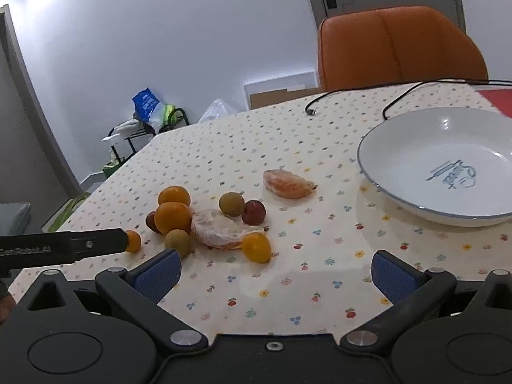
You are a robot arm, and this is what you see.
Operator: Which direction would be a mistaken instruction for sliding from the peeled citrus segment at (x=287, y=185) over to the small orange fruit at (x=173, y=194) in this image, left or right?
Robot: right
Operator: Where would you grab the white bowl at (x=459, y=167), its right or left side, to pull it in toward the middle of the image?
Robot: left
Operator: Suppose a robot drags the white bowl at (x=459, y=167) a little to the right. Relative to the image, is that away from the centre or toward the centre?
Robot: away from the centre
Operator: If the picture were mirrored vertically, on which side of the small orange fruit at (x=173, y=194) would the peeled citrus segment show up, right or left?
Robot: right
